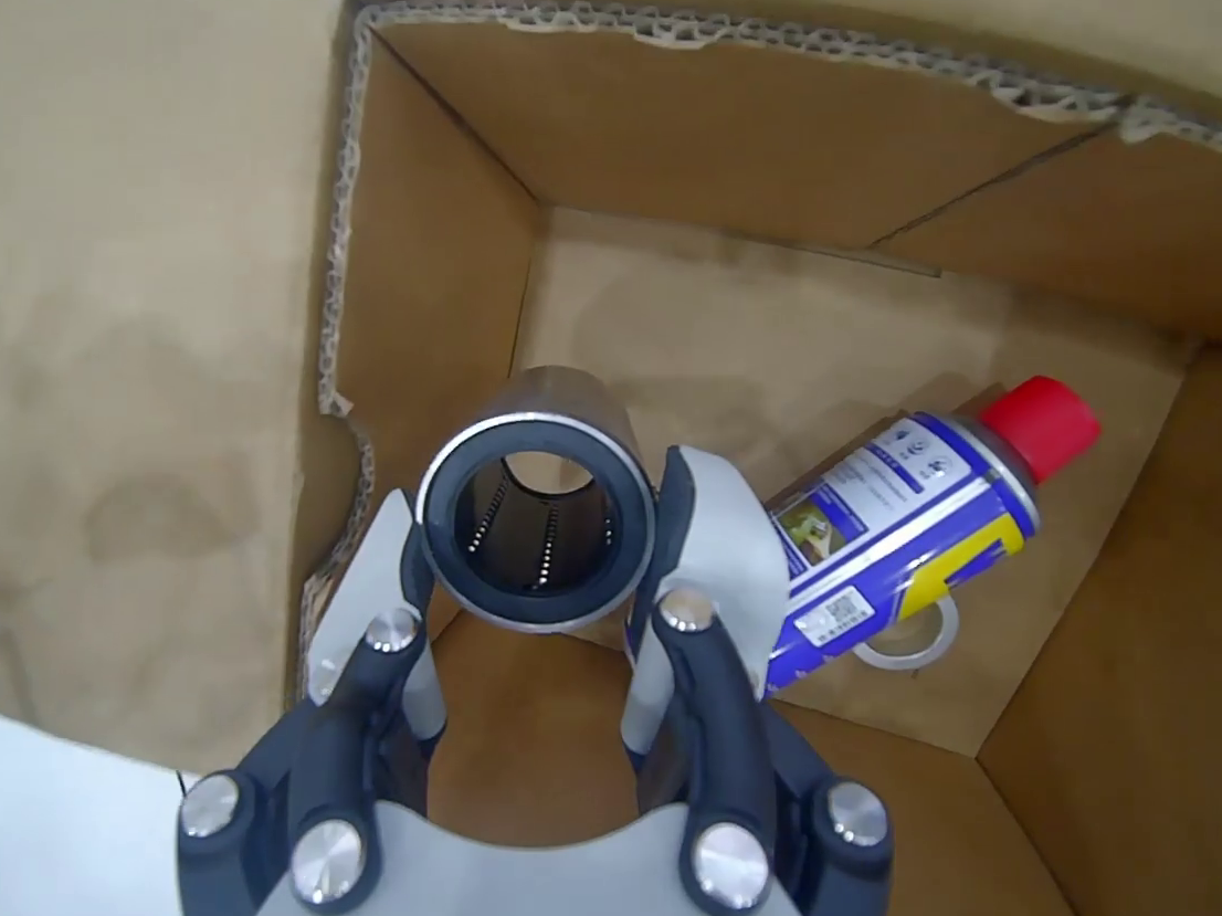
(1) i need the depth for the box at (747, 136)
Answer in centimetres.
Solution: 12.9 centimetres
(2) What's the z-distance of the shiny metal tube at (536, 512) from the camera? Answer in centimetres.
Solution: 15.2 centimetres
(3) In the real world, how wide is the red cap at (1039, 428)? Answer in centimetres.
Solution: 3.1 centimetres
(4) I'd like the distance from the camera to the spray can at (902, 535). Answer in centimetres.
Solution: 18.4 centimetres
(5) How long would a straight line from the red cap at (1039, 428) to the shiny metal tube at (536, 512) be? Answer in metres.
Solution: 0.185 metres
